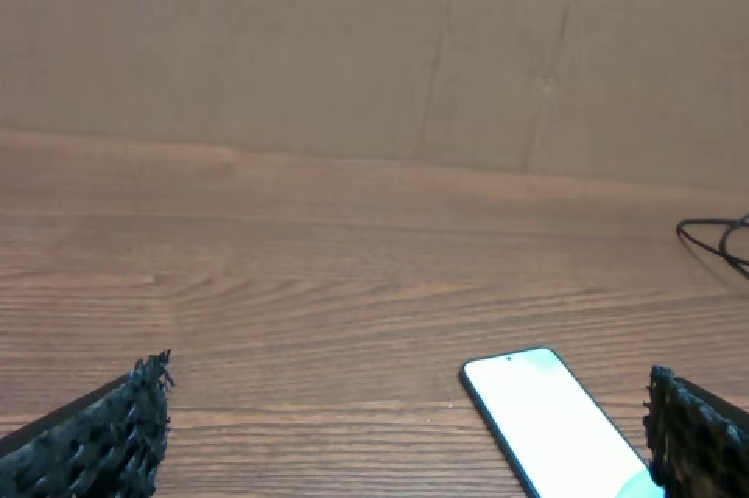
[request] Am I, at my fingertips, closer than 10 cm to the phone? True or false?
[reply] False
